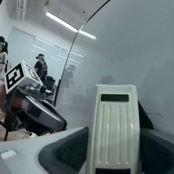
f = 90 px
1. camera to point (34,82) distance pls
Around 8.9 inches
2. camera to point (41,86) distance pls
Around 9.5 inches
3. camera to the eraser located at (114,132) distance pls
Around 3.4 inches
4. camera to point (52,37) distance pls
Around 122.9 inches
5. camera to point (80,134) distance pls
Around 3.1 inches
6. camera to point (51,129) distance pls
Around 7.0 inches
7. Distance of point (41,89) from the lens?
Around 9.6 inches
